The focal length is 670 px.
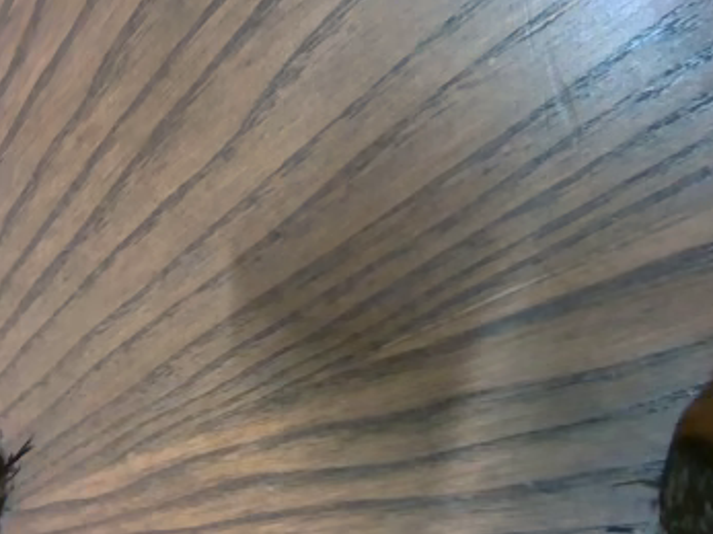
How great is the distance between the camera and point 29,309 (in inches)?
7.11

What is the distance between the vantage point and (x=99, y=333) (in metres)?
0.166

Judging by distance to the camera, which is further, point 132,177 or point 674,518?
point 132,177

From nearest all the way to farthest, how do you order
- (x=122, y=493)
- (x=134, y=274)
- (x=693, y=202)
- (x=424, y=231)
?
1. (x=693, y=202)
2. (x=424, y=231)
3. (x=134, y=274)
4. (x=122, y=493)

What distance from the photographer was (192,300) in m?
0.143

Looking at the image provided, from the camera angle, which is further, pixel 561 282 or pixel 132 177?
pixel 132 177

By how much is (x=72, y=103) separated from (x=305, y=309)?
6.8 cm

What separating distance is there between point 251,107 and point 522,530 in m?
0.088

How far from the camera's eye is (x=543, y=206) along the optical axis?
9.6 centimetres

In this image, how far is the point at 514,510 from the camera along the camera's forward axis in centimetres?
11.8

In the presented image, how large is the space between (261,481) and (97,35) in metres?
0.102

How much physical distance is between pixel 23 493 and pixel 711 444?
0.700 feet

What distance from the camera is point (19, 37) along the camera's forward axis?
14.2 centimetres

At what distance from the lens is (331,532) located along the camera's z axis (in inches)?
5.77

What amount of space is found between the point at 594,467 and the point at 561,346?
21mm

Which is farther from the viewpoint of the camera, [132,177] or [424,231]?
[132,177]

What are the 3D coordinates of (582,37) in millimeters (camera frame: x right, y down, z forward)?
(29, -30, 84)

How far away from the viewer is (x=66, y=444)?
0.643ft

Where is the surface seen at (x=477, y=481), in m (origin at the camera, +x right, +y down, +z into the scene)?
(0.021, 0.038, 0.120)

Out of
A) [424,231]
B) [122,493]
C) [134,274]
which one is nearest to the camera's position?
[424,231]

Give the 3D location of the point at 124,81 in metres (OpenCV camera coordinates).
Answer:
(-0.046, -0.037, 0.130)

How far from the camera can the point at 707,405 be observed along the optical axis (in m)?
0.094
